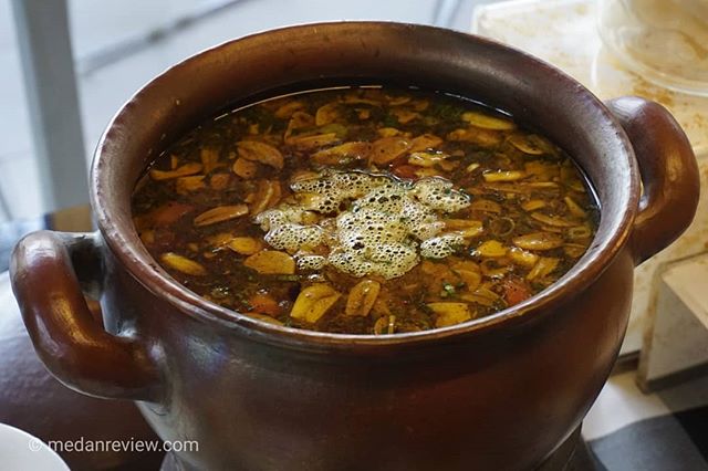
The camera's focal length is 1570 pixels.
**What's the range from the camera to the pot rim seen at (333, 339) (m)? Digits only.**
0.722

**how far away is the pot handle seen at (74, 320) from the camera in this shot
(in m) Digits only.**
0.776

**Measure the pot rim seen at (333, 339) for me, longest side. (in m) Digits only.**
0.252

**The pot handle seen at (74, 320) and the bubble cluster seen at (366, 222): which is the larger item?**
bubble cluster

